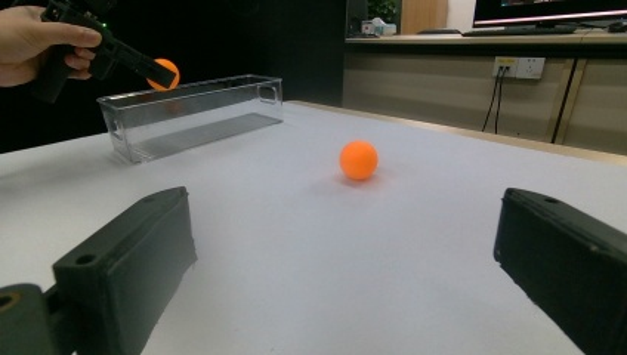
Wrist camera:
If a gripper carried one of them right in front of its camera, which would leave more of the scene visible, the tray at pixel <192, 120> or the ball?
the ball
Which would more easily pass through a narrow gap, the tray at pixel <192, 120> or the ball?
the ball
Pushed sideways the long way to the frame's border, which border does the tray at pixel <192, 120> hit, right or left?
right
